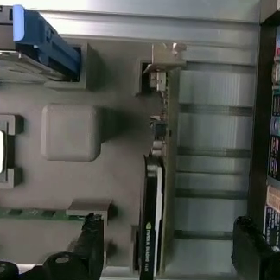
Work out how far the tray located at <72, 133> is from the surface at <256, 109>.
7.4 inches
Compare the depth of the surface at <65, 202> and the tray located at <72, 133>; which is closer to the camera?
the tray located at <72, 133>
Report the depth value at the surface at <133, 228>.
12.3 inches
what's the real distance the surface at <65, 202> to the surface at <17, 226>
1.9 inches
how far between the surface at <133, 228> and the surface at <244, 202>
4.2 inches
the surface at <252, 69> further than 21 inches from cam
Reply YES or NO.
NO
